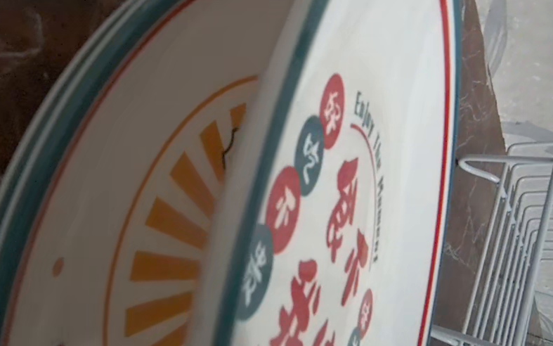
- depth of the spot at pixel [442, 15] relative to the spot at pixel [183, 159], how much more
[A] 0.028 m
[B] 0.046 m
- B
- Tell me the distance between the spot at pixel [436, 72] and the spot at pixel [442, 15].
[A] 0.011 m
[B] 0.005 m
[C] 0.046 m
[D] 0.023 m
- D
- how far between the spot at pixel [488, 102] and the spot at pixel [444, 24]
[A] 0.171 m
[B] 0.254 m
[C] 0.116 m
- B
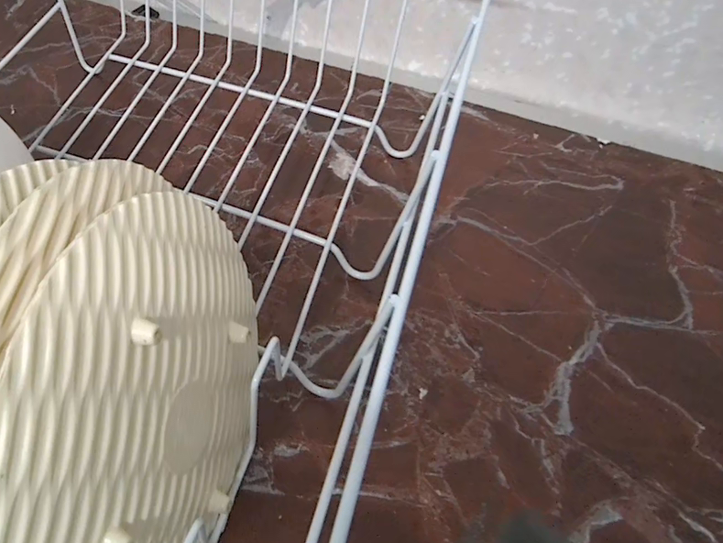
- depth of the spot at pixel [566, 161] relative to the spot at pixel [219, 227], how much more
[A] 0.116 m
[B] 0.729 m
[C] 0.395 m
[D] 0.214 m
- D
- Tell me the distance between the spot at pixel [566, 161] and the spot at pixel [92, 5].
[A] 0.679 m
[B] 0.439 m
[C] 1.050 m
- B
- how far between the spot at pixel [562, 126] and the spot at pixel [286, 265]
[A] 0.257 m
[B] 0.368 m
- A
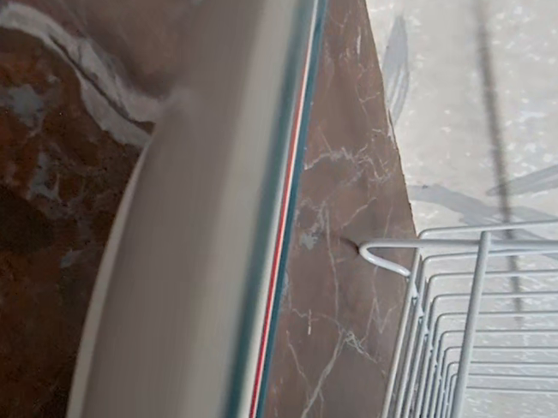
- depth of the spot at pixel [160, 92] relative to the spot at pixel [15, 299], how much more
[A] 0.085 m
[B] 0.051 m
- B
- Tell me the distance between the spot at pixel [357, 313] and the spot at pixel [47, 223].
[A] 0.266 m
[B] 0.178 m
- A
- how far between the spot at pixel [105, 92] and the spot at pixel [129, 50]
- 0.015 m
